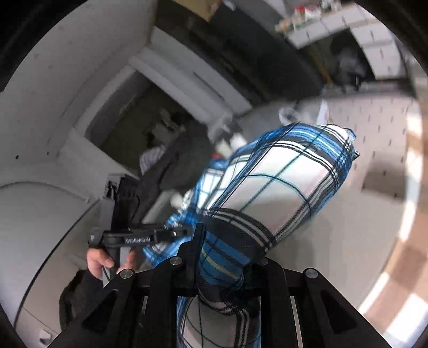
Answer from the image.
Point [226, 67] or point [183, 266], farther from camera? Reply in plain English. Looking at point [226, 67] and point [183, 266], the one further back is point [226, 67].
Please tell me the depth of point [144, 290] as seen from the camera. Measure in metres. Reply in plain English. From the viewpoint of this photo, point [144, 290] is 0.07 m away.
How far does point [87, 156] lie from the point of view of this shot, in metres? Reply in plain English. The z-distance from the camera to point [87, 156] is 2.07 m.
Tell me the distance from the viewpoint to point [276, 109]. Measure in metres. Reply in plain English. The depth at point [276, 109] is 1.65 m.
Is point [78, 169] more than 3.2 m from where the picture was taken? Nope.
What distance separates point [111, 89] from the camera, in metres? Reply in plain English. The depth of point [111, 89] is 1.91 m.
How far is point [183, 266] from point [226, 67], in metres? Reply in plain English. Measured point to point, point [183, 266] and point [226, 67] are 2.27 m apart.
